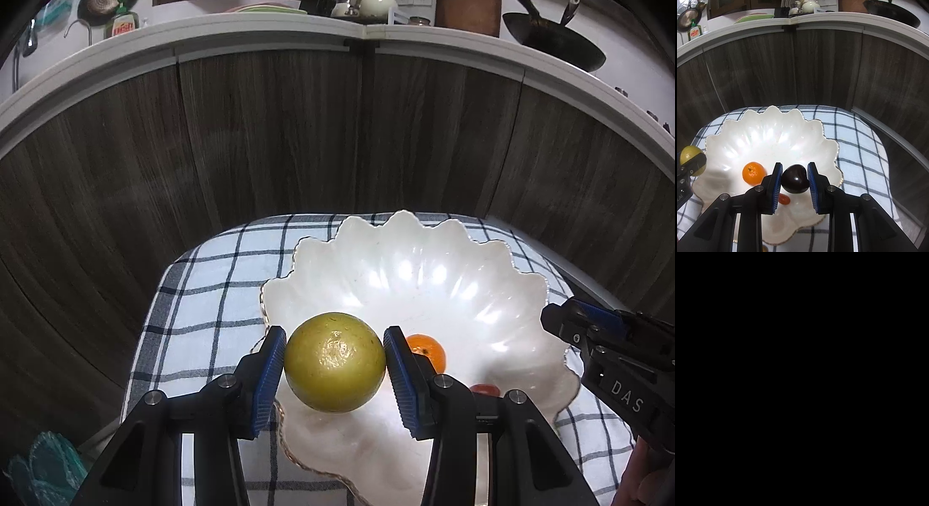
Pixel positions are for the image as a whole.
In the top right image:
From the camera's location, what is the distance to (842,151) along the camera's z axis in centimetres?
26.2

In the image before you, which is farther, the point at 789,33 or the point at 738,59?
the point at 789,33

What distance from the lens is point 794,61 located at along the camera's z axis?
1.998 feet

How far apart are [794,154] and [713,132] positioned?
28.0 centimetres

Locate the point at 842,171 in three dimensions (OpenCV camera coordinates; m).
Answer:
(0.084, 0.093, 0.226)

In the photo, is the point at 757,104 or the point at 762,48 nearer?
the point at 762,48

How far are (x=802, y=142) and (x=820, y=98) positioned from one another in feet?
1.347

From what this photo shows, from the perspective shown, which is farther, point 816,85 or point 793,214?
point 816,85

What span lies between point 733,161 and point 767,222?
0.531 ft

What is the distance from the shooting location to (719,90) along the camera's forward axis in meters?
0.416

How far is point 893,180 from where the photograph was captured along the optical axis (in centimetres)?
43.5

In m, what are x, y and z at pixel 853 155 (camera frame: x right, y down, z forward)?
(0.118, 0.065, 0.252)

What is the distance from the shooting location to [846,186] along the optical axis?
20.1cm

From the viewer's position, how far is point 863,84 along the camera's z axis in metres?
0.392

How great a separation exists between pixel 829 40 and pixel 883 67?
0.233 metres

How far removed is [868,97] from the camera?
40.1 cm

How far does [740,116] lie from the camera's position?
0.365 meters
